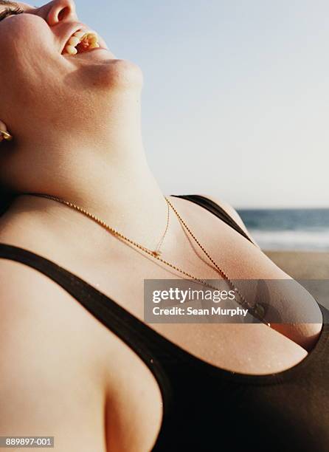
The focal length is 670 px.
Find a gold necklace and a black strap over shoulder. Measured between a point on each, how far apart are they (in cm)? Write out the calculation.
Gold necklace: at (156, 252), depth ~ 58.8 cm
Black strap over shoulder: at (215, 211), depth ~ 71.9 cm
Gap in the image plane ~ 7.2 cm
Depth gap = 71.9 - 58.8 = 13.1 cm
Straight-line distance = sqrt(gap in the image plane**2 + depth gap**2) = sqrt(7.2**2 + 13.1**2) = 14.9 cm
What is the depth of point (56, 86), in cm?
56.1
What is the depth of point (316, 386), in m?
0.511
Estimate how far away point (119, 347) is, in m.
0.488
